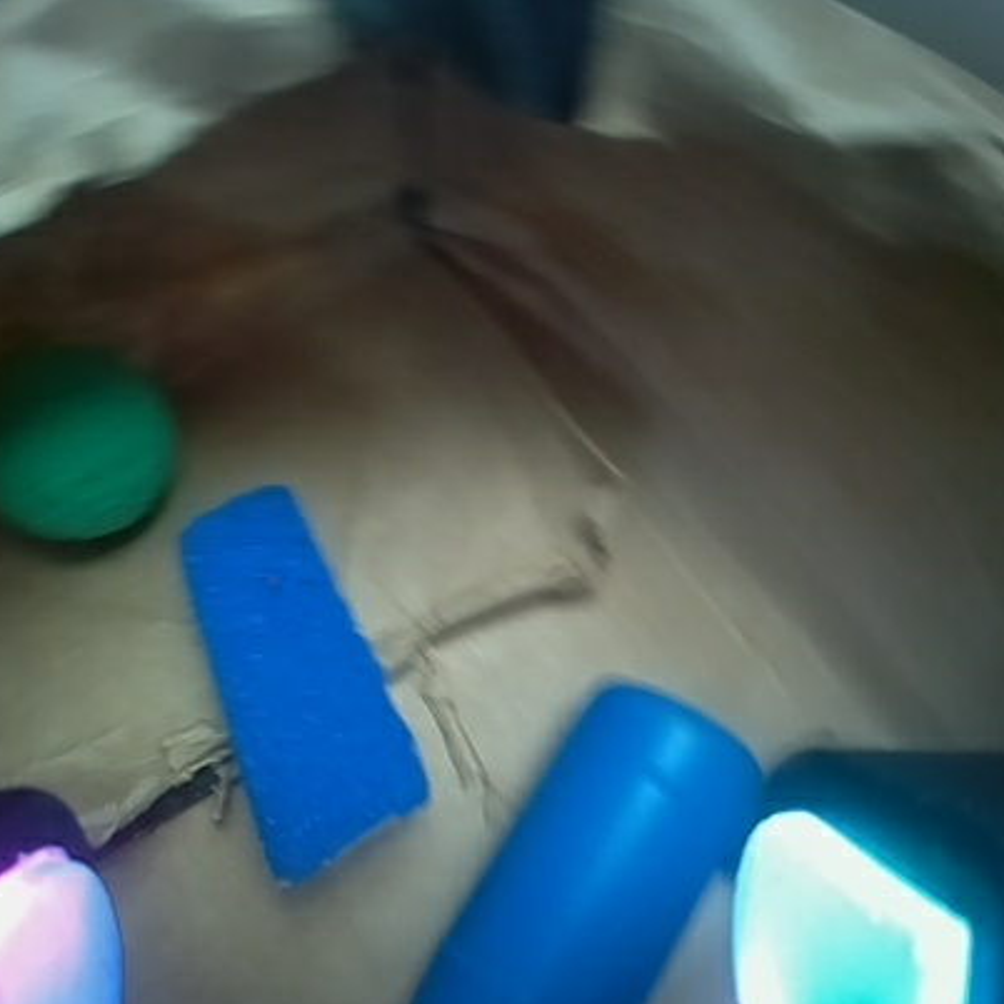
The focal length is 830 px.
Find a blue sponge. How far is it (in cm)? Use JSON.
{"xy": [330, 762], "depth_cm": 13.5}
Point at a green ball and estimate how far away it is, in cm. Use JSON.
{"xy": [76, 438], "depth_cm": 15.5}
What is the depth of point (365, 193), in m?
0.171
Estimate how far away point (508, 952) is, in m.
0.127
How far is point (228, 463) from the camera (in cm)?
18.4
